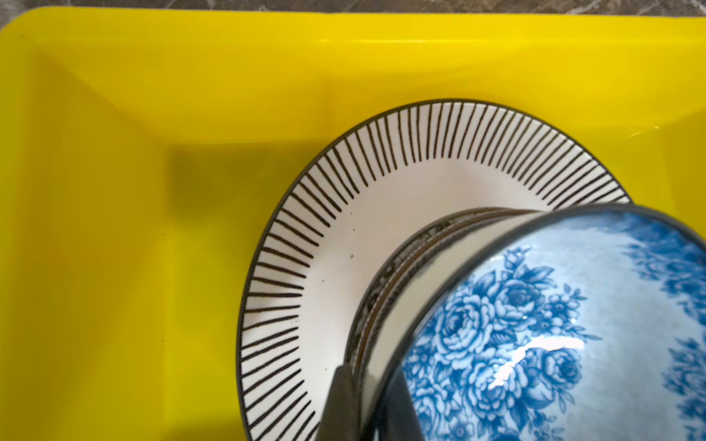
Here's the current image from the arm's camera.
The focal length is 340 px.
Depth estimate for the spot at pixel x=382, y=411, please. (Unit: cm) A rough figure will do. 8 centimetres.
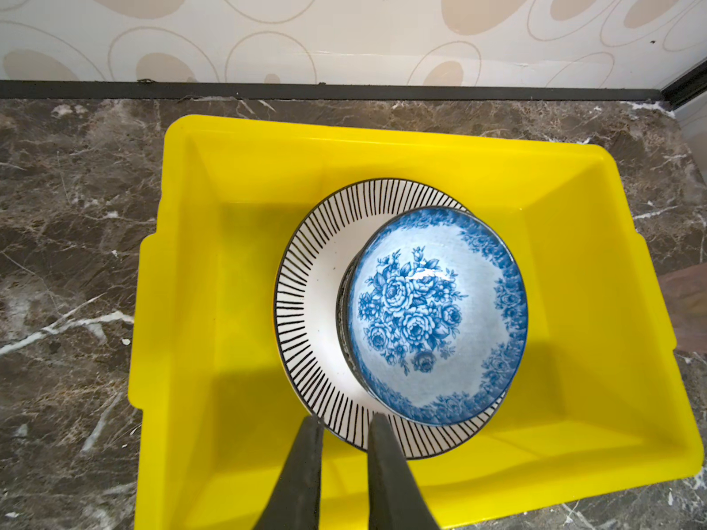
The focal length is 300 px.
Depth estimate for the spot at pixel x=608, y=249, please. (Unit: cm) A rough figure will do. 27 centimetres.
